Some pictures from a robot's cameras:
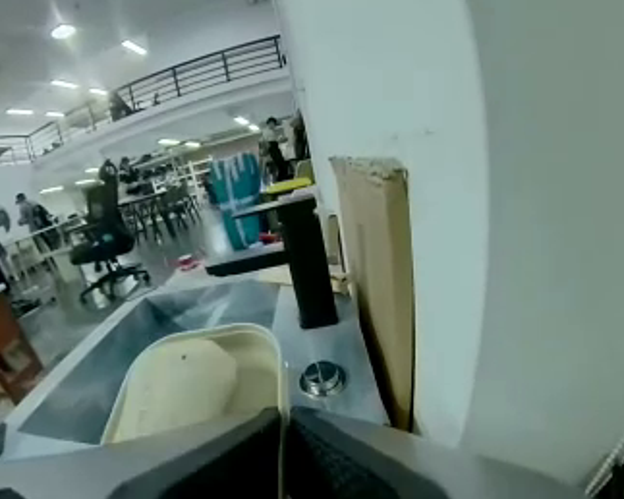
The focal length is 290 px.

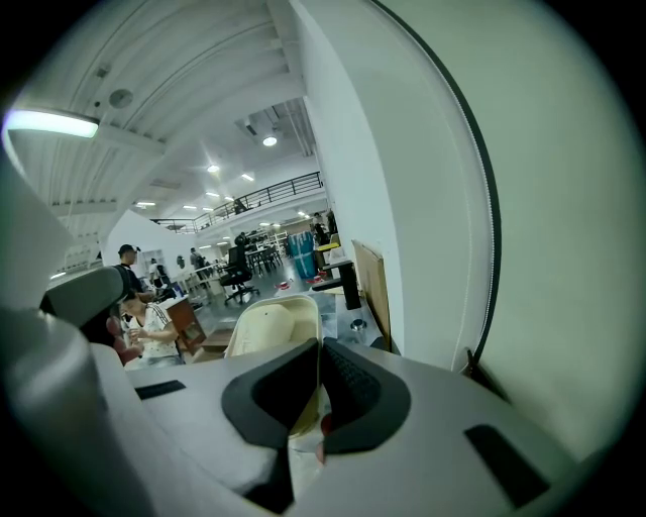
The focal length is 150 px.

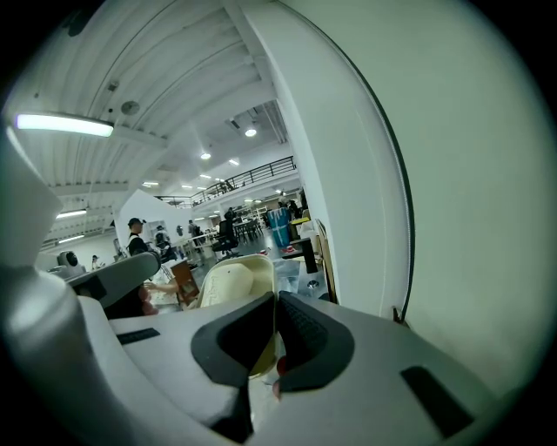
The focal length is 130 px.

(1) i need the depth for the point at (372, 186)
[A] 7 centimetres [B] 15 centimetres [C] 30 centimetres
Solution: C
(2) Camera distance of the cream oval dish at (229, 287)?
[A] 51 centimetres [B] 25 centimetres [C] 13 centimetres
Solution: C
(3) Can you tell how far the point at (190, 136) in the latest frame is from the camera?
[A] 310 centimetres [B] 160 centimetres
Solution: B
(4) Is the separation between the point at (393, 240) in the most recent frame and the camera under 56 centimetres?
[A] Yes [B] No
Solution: A
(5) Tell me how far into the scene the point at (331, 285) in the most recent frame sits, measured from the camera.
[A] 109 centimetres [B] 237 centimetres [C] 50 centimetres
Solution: C
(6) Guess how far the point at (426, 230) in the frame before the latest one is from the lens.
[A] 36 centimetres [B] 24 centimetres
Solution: B
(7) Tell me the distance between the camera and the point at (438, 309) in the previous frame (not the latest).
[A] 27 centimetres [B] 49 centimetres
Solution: A
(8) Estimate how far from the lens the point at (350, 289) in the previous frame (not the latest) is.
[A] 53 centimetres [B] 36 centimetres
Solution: A
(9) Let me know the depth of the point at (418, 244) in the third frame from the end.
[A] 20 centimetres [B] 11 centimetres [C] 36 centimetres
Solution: A
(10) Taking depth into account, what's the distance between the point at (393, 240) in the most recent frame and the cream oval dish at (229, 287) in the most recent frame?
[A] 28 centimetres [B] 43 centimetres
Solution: B
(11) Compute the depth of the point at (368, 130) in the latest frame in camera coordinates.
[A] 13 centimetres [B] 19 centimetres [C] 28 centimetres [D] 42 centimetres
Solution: C
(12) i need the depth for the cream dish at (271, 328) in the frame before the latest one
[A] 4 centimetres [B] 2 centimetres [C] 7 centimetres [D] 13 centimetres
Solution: D
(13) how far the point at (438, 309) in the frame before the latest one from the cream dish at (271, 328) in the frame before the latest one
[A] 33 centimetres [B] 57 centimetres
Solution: A
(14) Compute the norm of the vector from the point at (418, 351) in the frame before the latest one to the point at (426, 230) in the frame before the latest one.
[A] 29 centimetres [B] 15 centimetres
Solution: A
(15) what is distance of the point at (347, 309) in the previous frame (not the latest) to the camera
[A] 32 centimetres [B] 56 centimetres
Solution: B
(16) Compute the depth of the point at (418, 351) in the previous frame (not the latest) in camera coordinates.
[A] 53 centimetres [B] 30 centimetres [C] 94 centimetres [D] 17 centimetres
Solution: B
